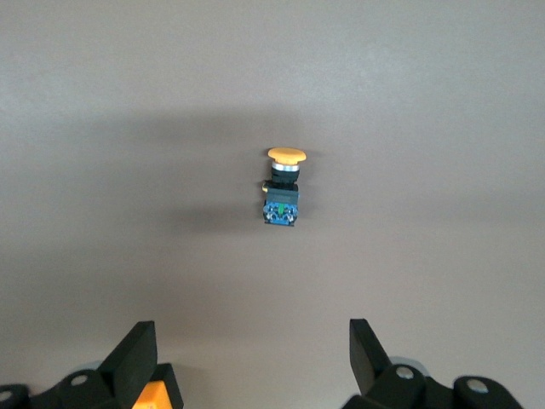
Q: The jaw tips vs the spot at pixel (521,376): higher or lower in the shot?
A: higher
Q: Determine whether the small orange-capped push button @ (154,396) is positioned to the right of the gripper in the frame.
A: no
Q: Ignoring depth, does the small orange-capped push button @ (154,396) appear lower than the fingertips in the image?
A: yes
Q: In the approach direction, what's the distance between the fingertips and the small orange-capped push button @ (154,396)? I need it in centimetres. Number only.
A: 20.5
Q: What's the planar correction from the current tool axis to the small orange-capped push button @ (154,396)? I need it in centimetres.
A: 13.0 left; 19.2 down
